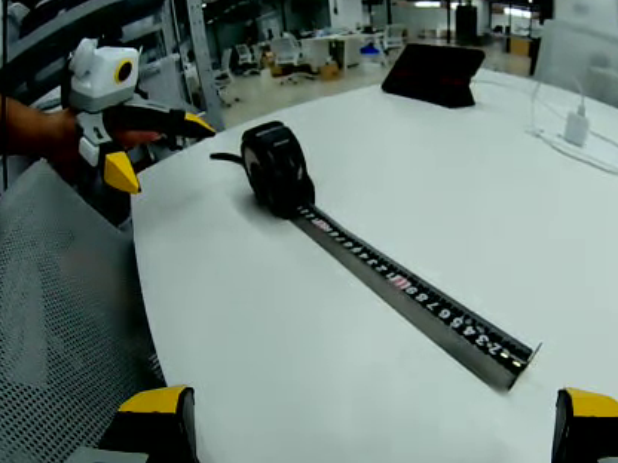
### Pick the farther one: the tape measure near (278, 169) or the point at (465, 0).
The point at (465, 0) is more distant.

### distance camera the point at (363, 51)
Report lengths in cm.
Maybe 397.5 centimeters.

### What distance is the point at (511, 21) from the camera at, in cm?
Somewhere near 364.2 centimeters.

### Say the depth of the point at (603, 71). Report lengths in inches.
Estimated at 23.9 inches.

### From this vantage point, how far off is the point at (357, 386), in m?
It's 0.159 meters away.

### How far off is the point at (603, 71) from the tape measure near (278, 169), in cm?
Best guess: 116.6 centimeters.

